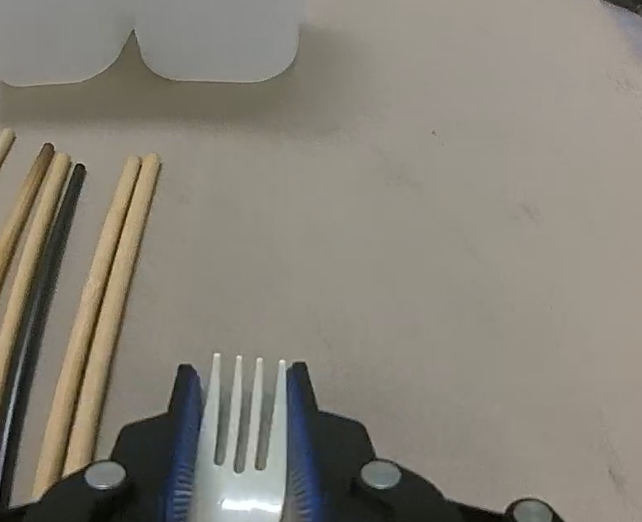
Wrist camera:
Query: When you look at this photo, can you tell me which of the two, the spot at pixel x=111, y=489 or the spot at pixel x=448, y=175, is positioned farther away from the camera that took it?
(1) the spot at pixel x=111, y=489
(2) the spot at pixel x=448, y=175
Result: 2
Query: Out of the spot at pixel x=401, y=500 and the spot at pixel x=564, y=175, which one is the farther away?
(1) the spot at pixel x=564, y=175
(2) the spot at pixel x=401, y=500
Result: 1
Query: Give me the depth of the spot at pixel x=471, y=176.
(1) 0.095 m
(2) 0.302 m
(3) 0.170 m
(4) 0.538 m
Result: 3
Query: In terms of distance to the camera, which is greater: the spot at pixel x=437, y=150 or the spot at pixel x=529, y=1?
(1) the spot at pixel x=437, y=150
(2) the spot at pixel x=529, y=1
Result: 2
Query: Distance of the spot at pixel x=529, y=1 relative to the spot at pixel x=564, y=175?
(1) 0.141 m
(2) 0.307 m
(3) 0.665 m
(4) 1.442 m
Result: 1
